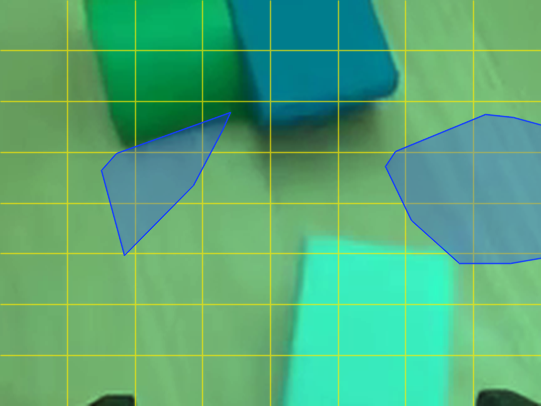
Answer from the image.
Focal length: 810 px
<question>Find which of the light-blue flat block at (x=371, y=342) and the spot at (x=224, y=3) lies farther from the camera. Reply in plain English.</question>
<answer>The spot at (x=224, y=3) is deeper.</answer>
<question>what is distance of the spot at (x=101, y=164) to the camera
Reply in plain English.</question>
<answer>I'd say 184 millimeters.</answer>
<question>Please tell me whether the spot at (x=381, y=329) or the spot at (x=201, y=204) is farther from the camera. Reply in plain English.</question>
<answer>It's the spot at (x=201, y=204).</answer>
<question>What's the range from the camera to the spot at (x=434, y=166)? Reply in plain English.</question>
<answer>Roughly 182 millimeters.</answer>
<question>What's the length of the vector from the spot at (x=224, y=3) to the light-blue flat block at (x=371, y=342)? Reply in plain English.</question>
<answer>Roughly 79 millimeters.</answer>
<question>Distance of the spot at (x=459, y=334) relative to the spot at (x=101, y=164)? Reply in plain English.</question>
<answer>Close to 87 millimeters.</answer>
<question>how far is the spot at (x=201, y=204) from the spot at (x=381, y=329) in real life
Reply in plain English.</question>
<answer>~53 millimeters</answer>
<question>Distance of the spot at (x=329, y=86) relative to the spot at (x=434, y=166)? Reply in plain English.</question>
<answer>Estimated: 32 millimeters.</answer>
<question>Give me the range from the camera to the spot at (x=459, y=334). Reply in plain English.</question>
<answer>I'd estimate 165 millimeters.</answer>
